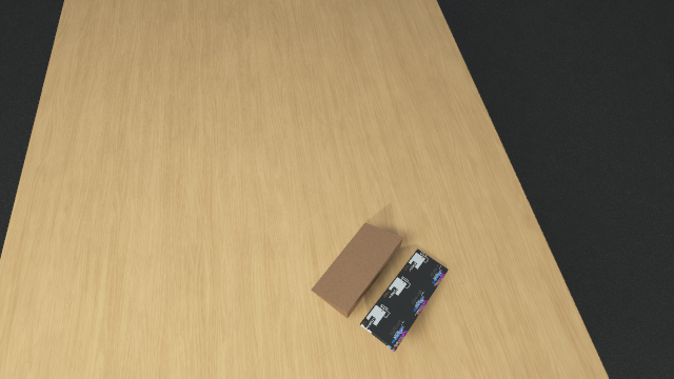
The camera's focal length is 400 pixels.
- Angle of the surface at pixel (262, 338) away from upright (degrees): 90
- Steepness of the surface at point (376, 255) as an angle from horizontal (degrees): 30
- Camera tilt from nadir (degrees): 29
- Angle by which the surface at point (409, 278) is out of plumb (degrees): 72
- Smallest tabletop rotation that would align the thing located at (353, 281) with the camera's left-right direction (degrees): 52
